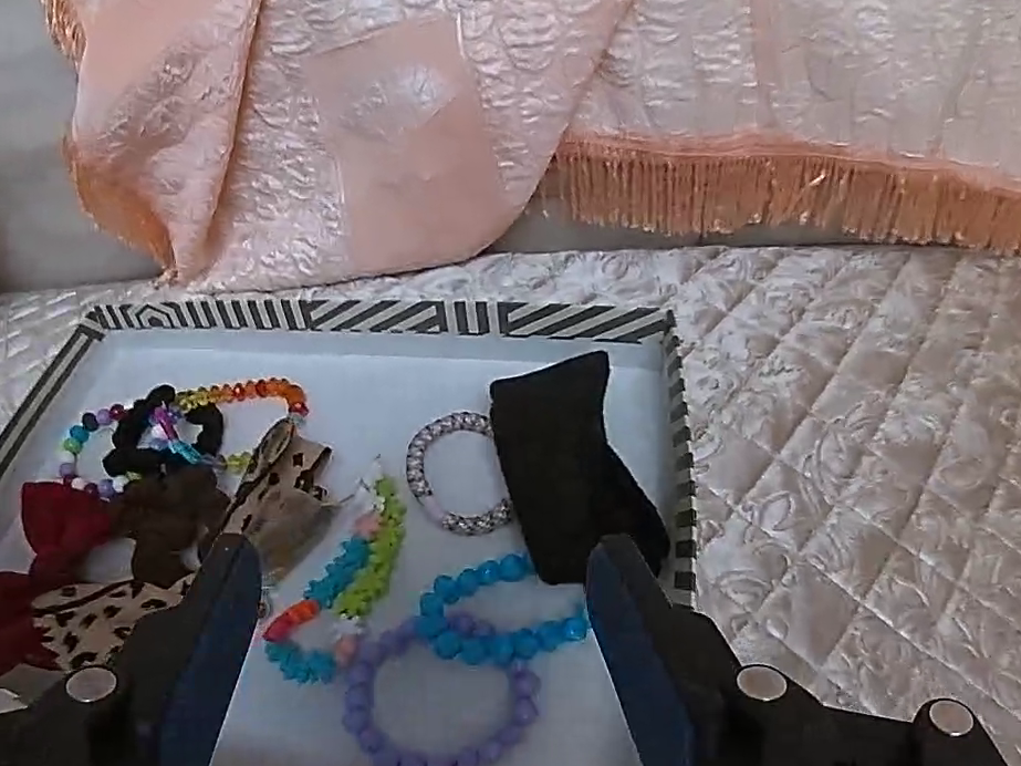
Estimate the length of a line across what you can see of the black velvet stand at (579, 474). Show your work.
Real span ~ 4.5 cm
Edge pixels: (509, 498), (621, 461)
Span in the image = sqrt((621 - 509)**2 + (498 - 461)**2) = 118 px
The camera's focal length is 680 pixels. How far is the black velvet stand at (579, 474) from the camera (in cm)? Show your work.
Depth = focal length * real span / span in the image = 680 * 4.5 / 118 = 25.9 cm
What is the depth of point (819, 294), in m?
0.333
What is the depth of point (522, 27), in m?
0.299
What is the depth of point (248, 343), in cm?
37.3
